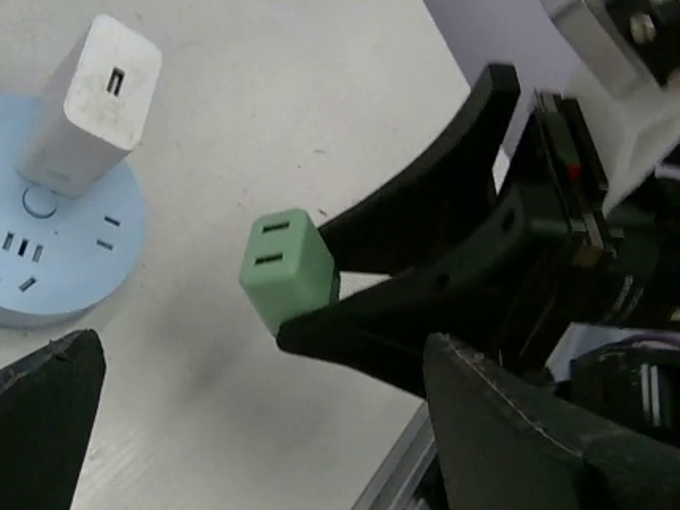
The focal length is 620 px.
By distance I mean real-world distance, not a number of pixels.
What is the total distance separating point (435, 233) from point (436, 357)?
0.456 ft

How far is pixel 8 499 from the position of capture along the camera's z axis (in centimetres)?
9.5

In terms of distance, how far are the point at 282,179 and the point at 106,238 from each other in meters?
0.153

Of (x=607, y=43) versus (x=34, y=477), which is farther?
(x=607, y=43)

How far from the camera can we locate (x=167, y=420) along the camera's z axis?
0.304 metres

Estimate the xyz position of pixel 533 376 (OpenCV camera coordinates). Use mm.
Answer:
(70, 45, 233)

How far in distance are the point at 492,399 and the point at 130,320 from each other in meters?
0.241

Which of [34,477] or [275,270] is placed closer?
[34,477]

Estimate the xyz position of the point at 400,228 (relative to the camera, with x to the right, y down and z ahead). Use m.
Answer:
(0.025, -0.011, 0.272)

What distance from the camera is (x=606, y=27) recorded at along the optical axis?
16.8cm

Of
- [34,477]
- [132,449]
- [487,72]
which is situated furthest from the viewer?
[132,449]

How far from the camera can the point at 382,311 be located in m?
0.225

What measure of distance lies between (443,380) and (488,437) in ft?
0.101

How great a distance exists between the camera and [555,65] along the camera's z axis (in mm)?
615

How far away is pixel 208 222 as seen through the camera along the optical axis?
13.99 inches

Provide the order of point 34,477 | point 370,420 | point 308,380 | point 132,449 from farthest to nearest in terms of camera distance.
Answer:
1. point 370,420
2. point 308,380
3. point 132,449
4. point 34,477

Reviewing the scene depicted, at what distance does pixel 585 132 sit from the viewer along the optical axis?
210 mm

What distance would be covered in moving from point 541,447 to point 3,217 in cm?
23.6

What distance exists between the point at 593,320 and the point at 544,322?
0.091 feet

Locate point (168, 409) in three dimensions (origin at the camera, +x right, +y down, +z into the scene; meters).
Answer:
(-0.087, 0.078, 0.307)

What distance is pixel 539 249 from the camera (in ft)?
0.606

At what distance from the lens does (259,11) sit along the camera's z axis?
43.5 centimetres
